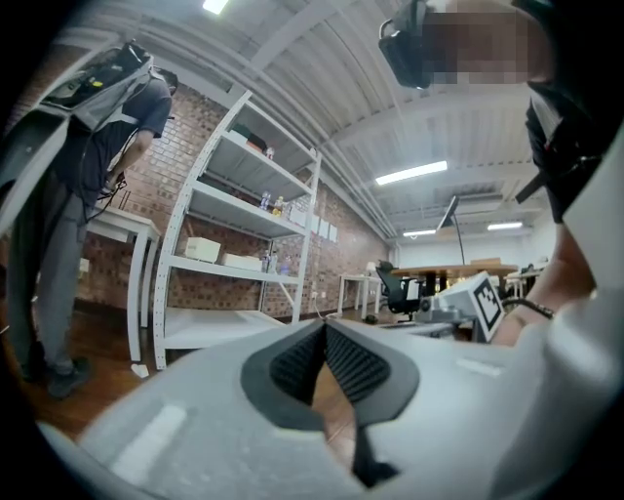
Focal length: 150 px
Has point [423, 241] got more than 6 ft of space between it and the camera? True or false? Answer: true
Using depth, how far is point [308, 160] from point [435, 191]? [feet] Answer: Estimated: 10.2 ft.
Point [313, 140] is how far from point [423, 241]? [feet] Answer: My estimate is 14.9 ft.
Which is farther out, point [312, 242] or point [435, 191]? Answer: It would be point [435, 191].
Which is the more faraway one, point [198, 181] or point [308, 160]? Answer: I'd go with point [308, 160].
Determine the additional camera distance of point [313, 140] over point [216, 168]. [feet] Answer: That's about 2.4 ft.
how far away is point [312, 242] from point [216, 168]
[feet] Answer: Roughly 4.9 ft in a straight line.
